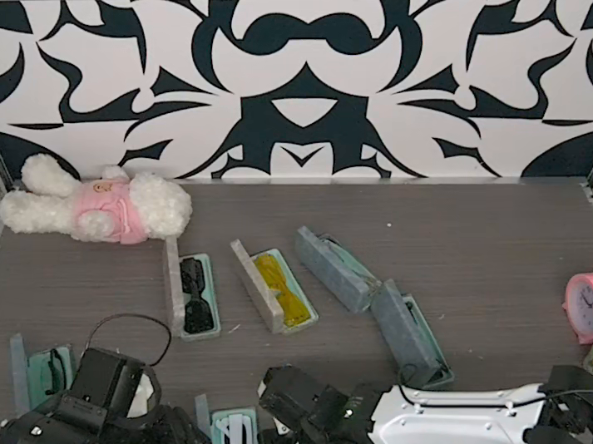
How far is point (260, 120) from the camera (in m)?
1.16
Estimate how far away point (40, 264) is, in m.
1.08
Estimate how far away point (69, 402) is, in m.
0.62
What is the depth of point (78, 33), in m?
1.02
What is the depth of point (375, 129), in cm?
118.6
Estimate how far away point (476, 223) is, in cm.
121.2
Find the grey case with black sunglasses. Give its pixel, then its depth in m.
(193, 306), 1.028 m
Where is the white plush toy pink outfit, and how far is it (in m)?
(129, 209), 1.069 m
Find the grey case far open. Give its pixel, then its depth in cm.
(357, 287), 98.1 cm
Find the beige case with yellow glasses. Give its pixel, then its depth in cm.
(277, 292), 104.8 cm
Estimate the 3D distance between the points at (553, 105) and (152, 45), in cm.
71.5
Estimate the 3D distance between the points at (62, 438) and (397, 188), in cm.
84.8
